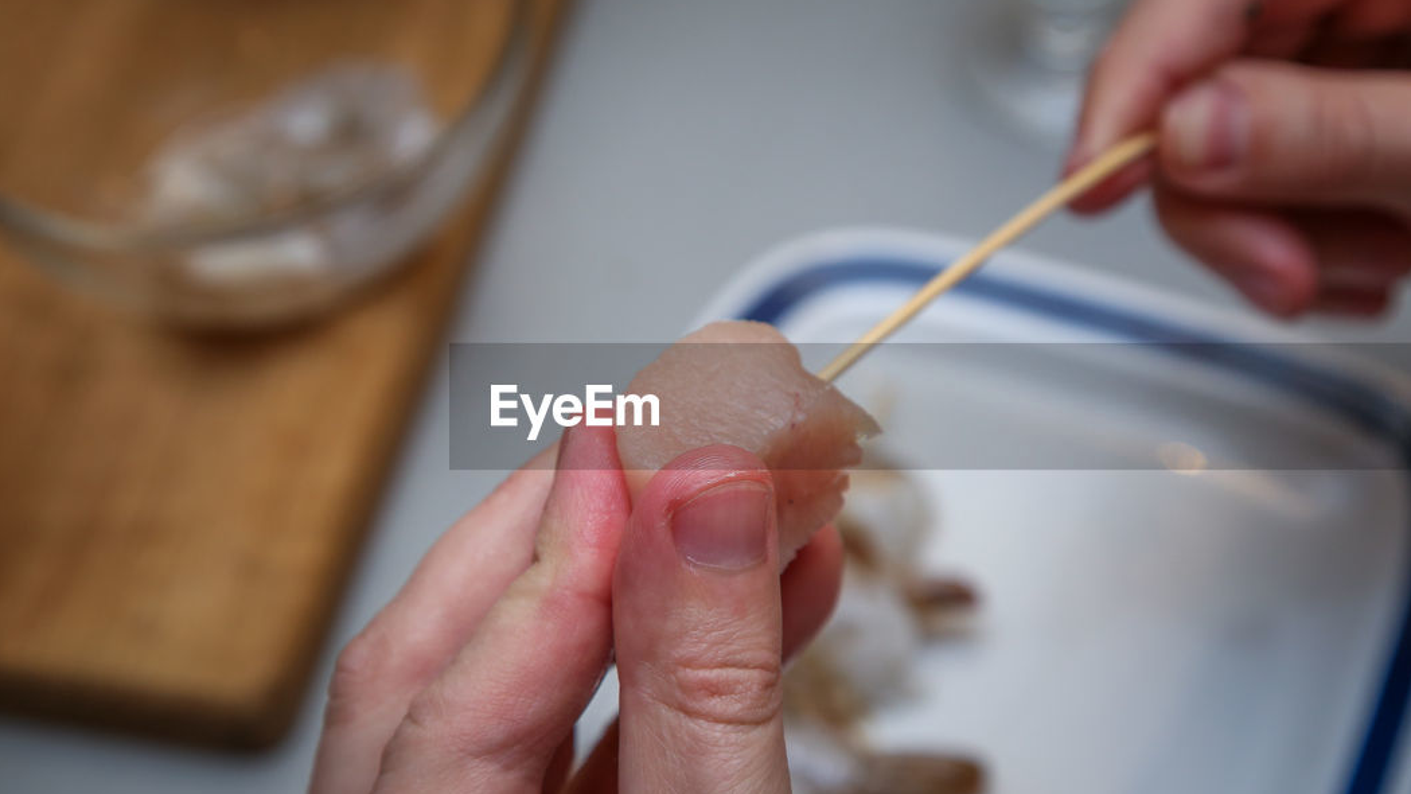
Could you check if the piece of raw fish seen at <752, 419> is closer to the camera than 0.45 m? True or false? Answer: true
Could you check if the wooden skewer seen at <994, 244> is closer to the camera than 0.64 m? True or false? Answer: true
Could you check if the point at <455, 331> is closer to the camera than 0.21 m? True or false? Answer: false
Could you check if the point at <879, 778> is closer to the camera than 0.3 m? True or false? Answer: false
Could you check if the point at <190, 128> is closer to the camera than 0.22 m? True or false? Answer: false
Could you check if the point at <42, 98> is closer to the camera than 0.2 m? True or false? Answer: false
